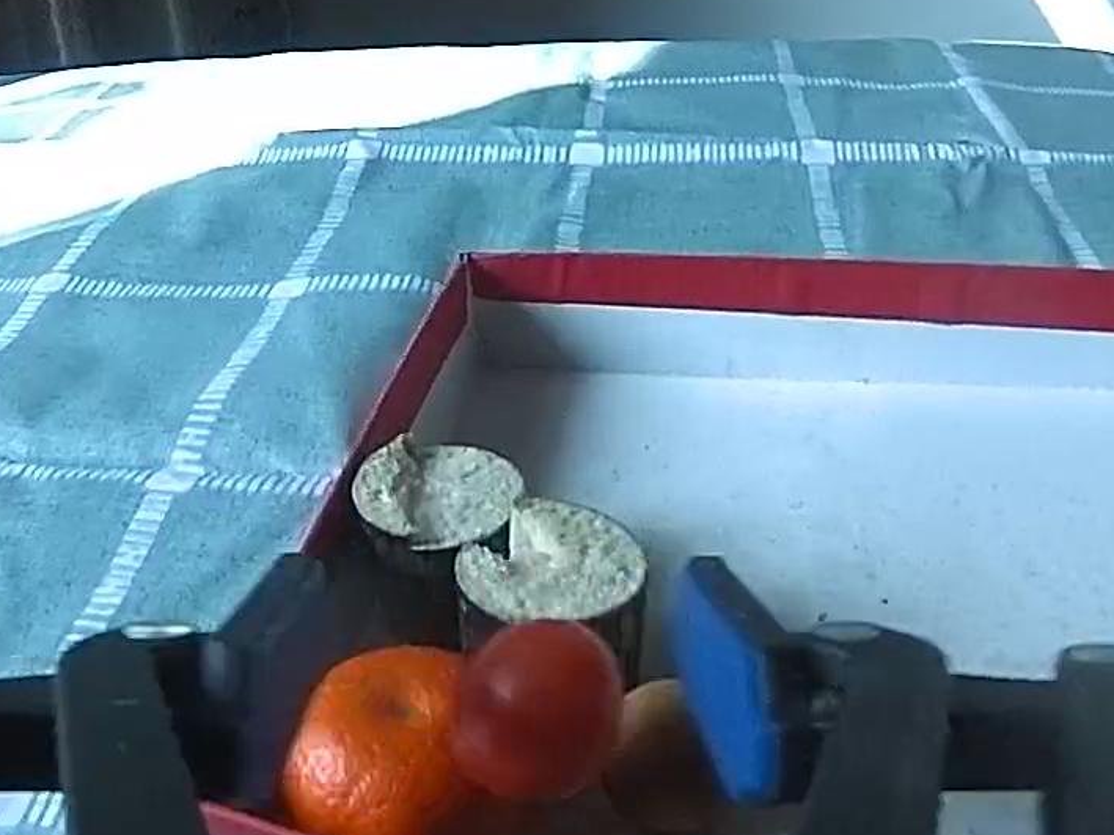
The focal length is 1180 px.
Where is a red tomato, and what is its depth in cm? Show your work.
Position in the image: (539, 709)
Opposite edges: (458, 703), (621, 722)
Span in the image = √((621 − 458)² + (722 − 703)²) = 164 px
True span ≈ 2.5 cm
Depth = focal length × true span ÷ span in the image = 1180 × 2.5 ÷ 164 = 18.0 cm
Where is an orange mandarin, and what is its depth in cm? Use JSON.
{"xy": [370, 744], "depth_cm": 17.0}
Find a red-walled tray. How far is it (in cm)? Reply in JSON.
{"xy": [979, 291], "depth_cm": 29.2}
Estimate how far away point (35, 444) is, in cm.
30.6
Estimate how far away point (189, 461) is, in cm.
29.7
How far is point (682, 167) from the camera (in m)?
0.45
